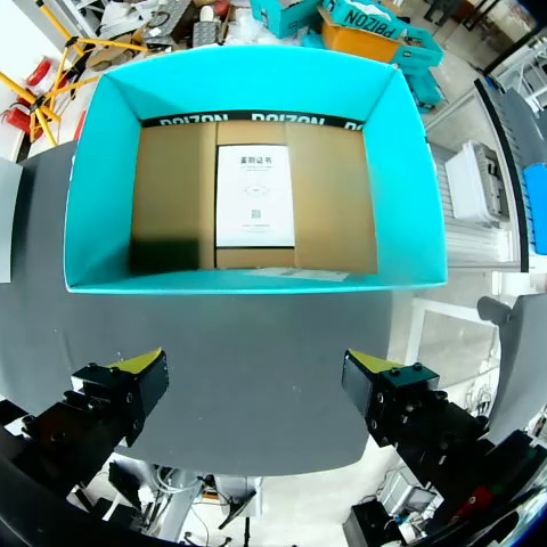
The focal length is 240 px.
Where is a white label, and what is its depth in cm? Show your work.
Location: (254, 215)
Opposite edges: (217, 196), (292, 196)
Size in the image = 292 - 217 = 75 px
Actual size ≈ 11.2 cm
Depth = focal length × actual size / size in the image = 240 × 11.2 / 75 = 35.8 cm
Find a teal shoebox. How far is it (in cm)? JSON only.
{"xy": [272, 82], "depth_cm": 25.4}
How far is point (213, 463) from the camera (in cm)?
35.2
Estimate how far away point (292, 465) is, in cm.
35.5
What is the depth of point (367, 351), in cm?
35.4
